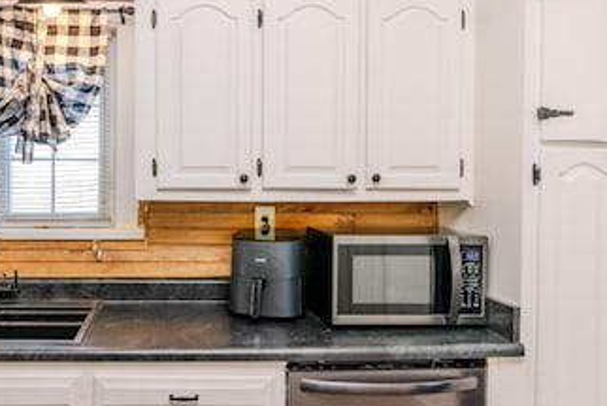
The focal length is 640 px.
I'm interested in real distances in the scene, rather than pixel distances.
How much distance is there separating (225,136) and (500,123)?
91 cm

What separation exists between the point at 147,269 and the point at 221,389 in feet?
2.48

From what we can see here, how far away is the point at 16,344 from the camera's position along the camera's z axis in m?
1.84

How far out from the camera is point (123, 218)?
2.53 m

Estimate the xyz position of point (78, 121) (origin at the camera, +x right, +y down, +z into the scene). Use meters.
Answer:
(-0.89, -0.32, 2.41)

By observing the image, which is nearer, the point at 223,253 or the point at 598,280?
the point at 598,280

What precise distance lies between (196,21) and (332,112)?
0.57 m

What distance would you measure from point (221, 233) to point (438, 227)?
0.88 metres

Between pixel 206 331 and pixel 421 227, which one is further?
pixel 421 227

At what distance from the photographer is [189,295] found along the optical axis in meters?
2.52

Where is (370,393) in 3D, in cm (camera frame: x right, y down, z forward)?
(19, 57, 198)

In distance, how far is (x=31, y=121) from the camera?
234 cm

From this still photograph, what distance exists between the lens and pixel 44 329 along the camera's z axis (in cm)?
224

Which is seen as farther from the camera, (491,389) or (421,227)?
(421,227)

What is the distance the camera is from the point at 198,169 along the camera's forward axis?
2.23m

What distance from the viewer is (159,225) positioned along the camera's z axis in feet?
8.24

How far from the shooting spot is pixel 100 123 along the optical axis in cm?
255

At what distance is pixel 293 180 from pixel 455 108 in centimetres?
62

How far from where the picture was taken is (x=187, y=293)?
8.26ft

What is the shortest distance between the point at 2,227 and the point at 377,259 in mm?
1461

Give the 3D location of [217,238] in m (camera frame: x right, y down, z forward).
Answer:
(-0.35, 0.14, 2.55)
